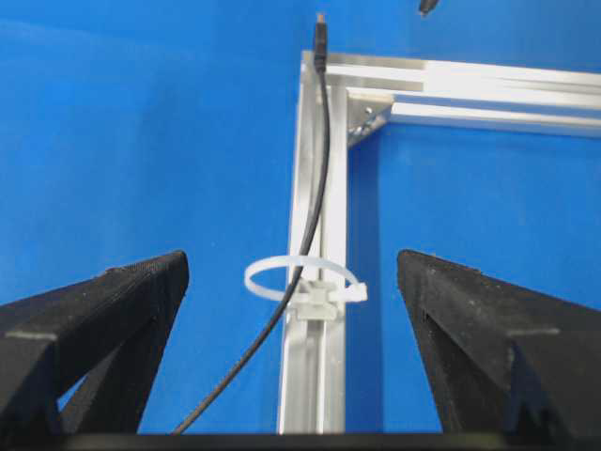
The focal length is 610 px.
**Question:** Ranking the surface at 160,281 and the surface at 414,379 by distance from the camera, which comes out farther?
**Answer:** The surface at 414,379

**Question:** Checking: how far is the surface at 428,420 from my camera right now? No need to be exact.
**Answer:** 30cm

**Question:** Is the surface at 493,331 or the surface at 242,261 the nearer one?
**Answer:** The surface at 493,331

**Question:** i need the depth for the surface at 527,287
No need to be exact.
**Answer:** 35cm

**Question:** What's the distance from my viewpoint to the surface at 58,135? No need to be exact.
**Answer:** 37cm

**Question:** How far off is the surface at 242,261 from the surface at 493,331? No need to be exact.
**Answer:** 26cm

